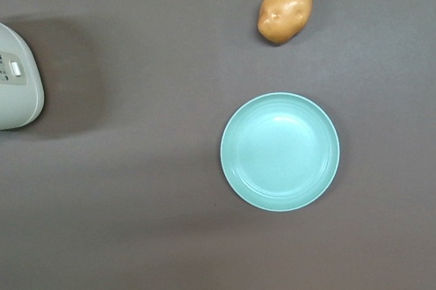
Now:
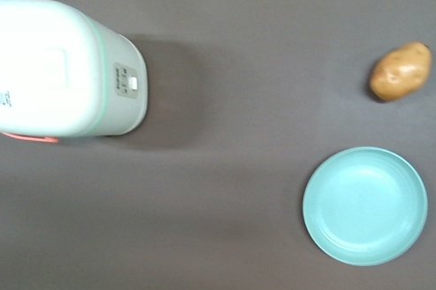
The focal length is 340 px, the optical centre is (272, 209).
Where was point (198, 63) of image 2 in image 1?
[85, 37]
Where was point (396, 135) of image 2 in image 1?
[297, 77]
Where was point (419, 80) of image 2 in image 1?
[302, 15]
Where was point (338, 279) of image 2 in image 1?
[273, 229]
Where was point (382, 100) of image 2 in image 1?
[276, 43]
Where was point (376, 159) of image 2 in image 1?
[282, 104]
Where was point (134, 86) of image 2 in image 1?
[17, 71]
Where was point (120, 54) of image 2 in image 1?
out of view
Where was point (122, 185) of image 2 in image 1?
[43, 177]
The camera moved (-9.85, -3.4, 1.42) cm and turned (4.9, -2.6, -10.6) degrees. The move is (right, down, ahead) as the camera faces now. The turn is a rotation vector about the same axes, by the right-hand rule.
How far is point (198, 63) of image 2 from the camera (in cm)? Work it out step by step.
In image 1: (85, 37)
Lens distortion: small
Without the rotation = (85, 37) rotated by (-4.9, 2.6, 10.6) degrees = (141, 47)
Disparity in x = 141 - 198 = -57 px
Pixels from centre = 141 - 272 = -131 px
Depth = (focal length × move right - pixels from centre × move ahead) / disparity = (340 × (-9.85) - (-131) × 1.42) / (-57) = (-3349 - (-186.02)) / (-57) = -3162.98 / (-57) = 55.5 cm
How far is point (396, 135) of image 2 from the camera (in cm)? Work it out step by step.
In image 1: (297, 77)
Lens distortion: small
Without the rotation = (297, 77) rotated by (-4.9, 2.6, 10.6) degrees = (332, 117)
Disparity in x = 332 - 396 = -64 px
Pixels from centre = 332 - 272 = 60 px
Depth = (focal length × move right - pixels from centre × move ahead) / disparity = (340 × (-9.85) - 60 × 1.42) / (-64) = (-3349 - 85.2) / (-64) = -3434.2 / (-64) = 53.7 cm
